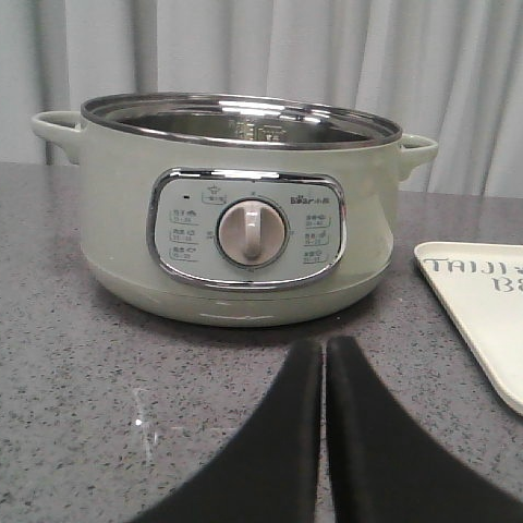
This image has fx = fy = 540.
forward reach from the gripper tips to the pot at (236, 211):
0.19 meters
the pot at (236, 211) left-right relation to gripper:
left
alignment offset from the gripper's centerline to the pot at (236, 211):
left by 0.04 meters, down by 0.03 meters
